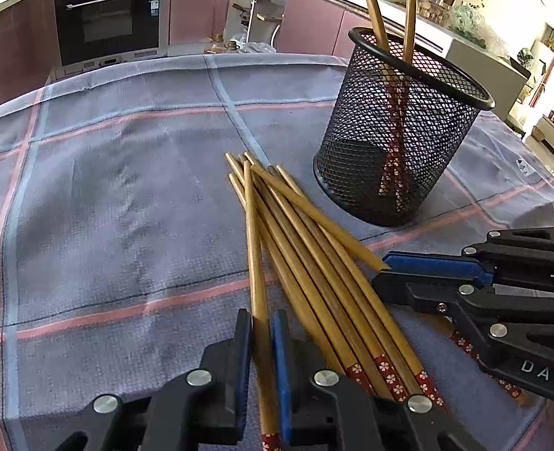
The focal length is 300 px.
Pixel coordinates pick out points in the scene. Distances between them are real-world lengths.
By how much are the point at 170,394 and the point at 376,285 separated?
0.11 m

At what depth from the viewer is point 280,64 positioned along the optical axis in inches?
11.57

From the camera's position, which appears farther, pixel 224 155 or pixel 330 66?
pixel 330 66

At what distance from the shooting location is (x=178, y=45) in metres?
1.96

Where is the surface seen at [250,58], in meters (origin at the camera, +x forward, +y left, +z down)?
(0.287, 0.026, -0.178)

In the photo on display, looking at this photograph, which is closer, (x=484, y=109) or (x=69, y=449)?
(x=69, y=449)

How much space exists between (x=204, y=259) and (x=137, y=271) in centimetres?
3.3

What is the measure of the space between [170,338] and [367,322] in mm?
89

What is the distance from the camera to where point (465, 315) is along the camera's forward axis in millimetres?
101

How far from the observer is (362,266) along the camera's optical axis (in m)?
0.16

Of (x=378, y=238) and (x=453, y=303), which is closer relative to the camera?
(x=453, y=303)

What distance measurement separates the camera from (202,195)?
16.9cm

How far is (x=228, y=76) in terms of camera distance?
0.26 meters

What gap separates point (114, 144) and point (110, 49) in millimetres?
2271

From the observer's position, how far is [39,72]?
1.34 meters

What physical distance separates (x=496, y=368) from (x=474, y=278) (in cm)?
4.6

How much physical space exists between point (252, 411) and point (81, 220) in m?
0.13

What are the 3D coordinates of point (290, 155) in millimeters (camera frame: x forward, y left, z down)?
(208, -10, -49)

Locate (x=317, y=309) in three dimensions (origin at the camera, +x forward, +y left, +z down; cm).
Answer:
(13.2, -1.8, 3.7)

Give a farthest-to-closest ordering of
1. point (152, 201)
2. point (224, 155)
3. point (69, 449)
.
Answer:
point (224, 155), point (152, 201), point (69, 449)

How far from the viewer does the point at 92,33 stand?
1546 millimetres

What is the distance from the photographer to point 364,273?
0.16 metres

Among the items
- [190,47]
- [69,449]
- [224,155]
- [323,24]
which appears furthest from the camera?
[190,47]
